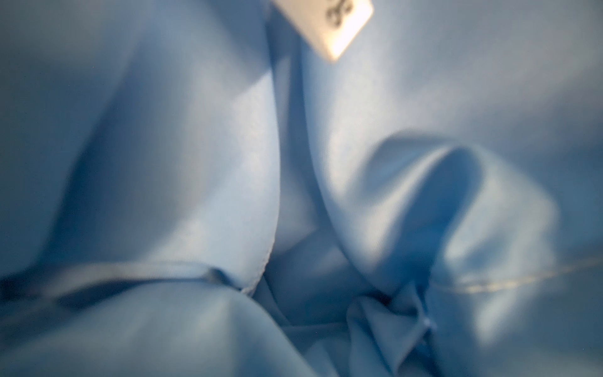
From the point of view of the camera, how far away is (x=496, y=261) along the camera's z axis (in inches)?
2.31

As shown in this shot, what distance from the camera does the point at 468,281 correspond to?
0.06 m

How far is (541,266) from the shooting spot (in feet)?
0.18

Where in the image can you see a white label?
(339,26)

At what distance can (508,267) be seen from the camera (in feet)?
0.19

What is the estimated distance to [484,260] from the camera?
0.196 feet

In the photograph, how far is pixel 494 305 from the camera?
0.06 meters

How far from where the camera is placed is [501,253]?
5.9 centimetres
